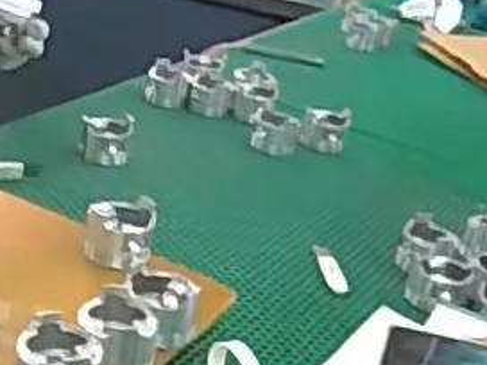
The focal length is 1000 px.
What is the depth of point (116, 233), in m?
0.935
